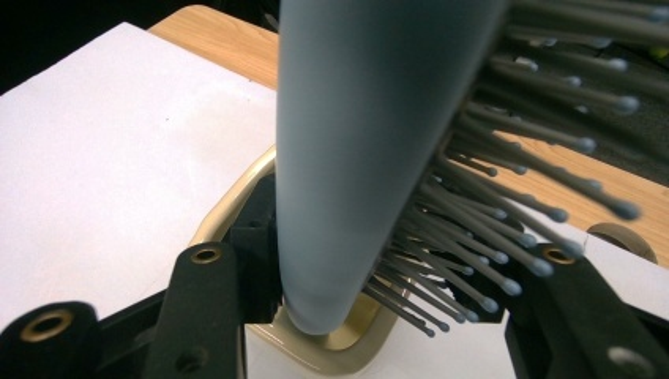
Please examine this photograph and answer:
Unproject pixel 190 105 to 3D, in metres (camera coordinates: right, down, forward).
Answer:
(-0.137, -0.080, 0.326)

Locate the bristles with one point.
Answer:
(505, 229)

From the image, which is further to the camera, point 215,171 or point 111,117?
point 111,117

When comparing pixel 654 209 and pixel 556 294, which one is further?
pixel 654 209

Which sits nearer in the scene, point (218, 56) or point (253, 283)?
point (253, 283)

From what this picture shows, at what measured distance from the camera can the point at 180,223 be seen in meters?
0.256

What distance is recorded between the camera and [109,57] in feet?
1.206

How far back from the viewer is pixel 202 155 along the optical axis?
0.958ft

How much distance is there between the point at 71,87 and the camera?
34.2 cm

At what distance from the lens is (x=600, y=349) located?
51 mm

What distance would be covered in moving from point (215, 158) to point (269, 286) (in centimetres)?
23.2

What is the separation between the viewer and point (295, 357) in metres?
0.203

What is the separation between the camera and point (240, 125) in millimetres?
311

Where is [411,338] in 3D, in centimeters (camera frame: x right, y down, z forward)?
(4.7, 9.2, 21.0)

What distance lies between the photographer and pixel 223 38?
417 mm

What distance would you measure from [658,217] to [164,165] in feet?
1.330

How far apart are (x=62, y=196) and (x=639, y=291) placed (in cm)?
42.3

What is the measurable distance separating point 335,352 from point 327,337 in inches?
0.40
